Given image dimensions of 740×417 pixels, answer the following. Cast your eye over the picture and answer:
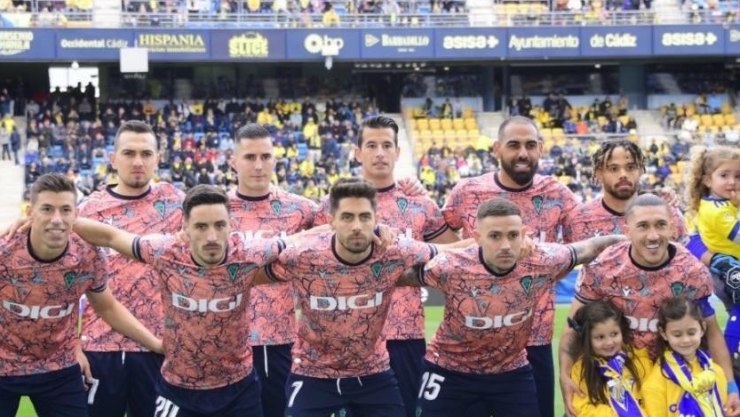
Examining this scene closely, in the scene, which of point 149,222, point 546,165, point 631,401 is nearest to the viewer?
point 631,401

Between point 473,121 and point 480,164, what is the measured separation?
12.1 ft

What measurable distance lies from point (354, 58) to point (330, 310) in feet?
96.2

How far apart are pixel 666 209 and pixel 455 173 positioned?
26872mm

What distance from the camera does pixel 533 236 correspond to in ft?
23.6

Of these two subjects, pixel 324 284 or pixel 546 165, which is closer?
pixel 324 284

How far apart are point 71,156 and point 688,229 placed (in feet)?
91.8

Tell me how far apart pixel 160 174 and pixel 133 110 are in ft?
13.8

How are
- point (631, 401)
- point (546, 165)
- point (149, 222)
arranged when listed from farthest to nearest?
point (546, 165) > point (149, 222) > point (631, 401)

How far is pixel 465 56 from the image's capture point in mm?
35768

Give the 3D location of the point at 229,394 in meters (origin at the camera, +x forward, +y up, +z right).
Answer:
(6.57, -1.03, -0.78)

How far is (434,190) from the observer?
32.2 metres

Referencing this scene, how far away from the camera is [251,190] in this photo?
292 inches

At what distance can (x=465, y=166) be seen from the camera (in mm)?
33274

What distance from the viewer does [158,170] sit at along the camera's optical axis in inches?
1283

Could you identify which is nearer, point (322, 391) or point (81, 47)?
point (322, 391)

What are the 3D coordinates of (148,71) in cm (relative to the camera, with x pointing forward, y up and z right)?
(3725, 426, -688)

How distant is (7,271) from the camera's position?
6.63 metres

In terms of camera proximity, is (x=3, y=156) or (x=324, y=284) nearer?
(x=324, y=284)

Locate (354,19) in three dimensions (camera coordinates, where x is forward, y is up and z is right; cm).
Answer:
(3609, 574, -45)

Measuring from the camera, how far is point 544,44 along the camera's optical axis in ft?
118

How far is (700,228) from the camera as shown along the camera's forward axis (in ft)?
21.4

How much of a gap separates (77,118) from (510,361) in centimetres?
3076
